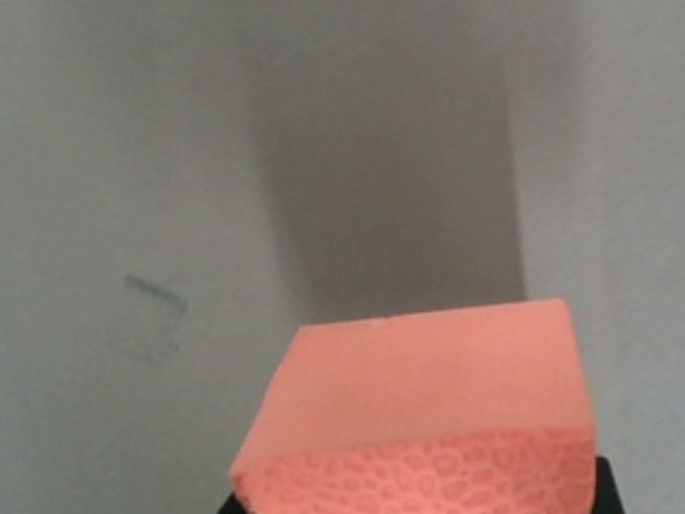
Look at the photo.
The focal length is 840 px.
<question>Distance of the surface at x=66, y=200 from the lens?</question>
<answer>26.1 cm</answer>
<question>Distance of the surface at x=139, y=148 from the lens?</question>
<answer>25.2 cm</answer>
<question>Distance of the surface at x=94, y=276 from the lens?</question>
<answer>26.6 cm</answer>
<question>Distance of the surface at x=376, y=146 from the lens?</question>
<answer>23.6 cm</answer>
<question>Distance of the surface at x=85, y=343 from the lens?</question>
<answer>27.2 cm</answer>
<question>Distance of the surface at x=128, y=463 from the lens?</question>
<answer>28.0 cm</answer>
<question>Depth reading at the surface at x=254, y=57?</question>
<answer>23.7 cm</answer>
